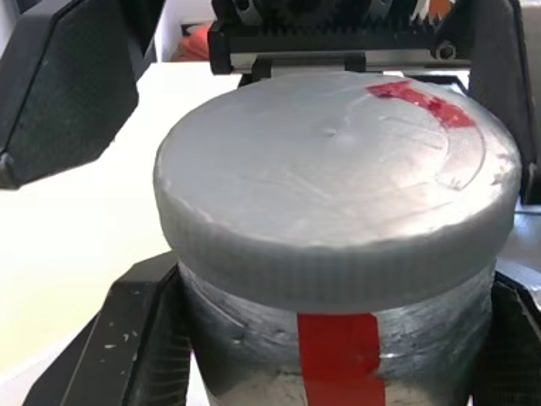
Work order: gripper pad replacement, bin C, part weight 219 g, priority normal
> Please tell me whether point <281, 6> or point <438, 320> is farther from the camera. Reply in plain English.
Between point <281, 6> and point <438, 320>, the greater distance from the camera belongs to point <281, 6>.
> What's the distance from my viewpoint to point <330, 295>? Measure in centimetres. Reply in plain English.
The z-distance from the camera to point <330, 295> is 6.0 centimetres.
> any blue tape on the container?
No, there's no blue tape on it.
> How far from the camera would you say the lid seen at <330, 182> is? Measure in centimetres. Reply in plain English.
The distance between the camera and the lid seen at <330, 182> comes out to 6.7 centimetres.
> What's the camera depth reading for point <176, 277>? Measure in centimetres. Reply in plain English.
Along the camera's viewing axis, point <176, 277> is 8.4 centimetres out.
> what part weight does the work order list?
The work order lists a part weight of 219 g.
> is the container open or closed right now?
closed, lid on
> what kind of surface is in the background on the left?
a plain, bright whitish surface
